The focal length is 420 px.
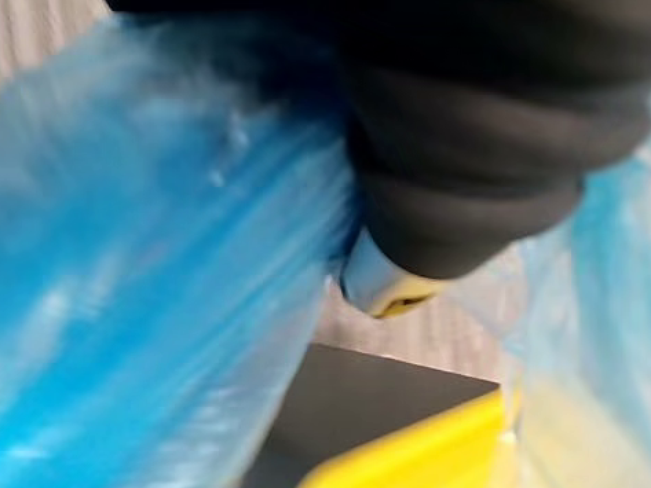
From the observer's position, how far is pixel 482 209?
0.254ft

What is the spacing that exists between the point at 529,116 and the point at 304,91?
0.148ft

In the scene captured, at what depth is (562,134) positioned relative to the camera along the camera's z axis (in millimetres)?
67

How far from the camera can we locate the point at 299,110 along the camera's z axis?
90 mm

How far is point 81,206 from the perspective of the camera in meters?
0.132

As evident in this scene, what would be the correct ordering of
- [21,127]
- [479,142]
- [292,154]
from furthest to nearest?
[21,127] > [292,154] > [479,142]

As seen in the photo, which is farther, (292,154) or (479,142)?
(292,154)

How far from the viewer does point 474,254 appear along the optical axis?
82 millimetres

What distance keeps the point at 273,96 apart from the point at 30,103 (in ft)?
0.321

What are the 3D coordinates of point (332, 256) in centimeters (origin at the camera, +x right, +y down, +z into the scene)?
(0.2, 0.3, 10.0)

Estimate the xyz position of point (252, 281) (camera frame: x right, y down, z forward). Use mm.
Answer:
(-18, 9, 102)

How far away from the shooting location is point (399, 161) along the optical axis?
0.073 m

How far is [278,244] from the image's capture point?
9.8 cm

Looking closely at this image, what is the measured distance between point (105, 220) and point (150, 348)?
4.3 centimetres

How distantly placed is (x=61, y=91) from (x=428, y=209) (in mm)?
120

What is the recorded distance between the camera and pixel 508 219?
77 mm

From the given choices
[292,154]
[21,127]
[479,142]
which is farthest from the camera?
[21,127]

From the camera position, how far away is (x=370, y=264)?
0.091 metres

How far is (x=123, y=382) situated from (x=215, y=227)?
0.252 feet

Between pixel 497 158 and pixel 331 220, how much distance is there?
0.040 m

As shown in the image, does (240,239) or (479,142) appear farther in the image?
(240,239)

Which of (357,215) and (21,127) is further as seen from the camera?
(21,127)

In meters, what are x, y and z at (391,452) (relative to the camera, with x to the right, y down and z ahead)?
(0.039, 0.124, 0.242)
